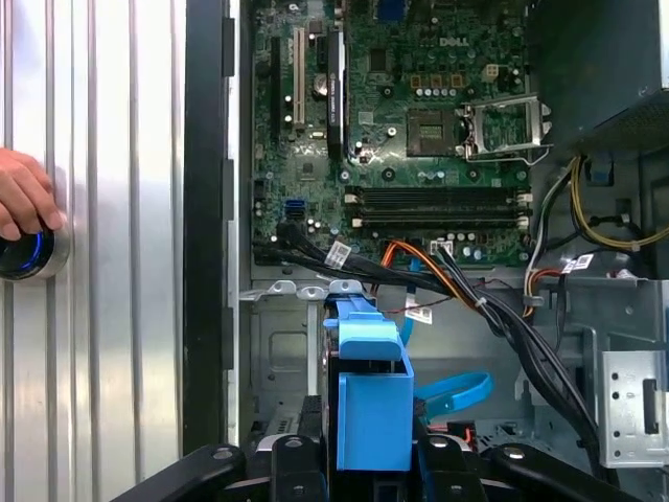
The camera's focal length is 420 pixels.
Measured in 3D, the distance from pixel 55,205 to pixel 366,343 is 0.390 m.
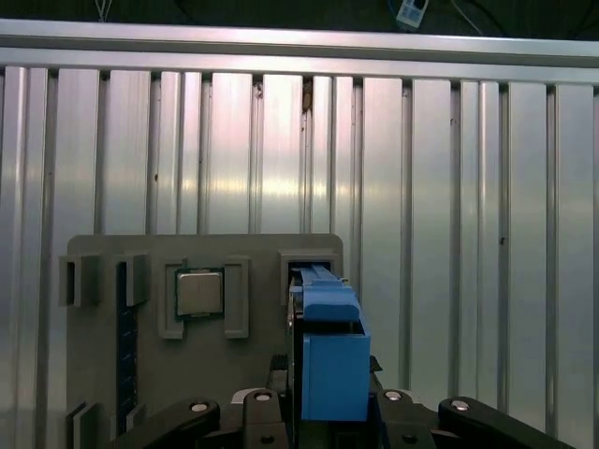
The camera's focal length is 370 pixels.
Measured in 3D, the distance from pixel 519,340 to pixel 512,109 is 0.187 m.
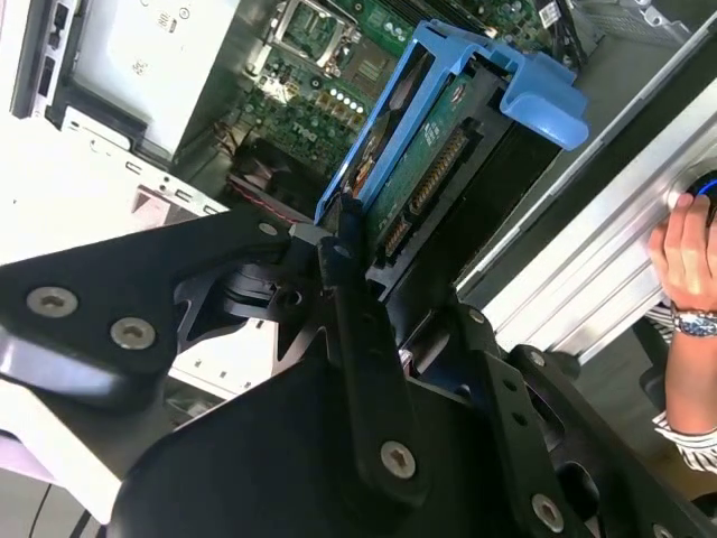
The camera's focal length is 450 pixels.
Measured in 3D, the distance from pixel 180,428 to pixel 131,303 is 0.023 m.
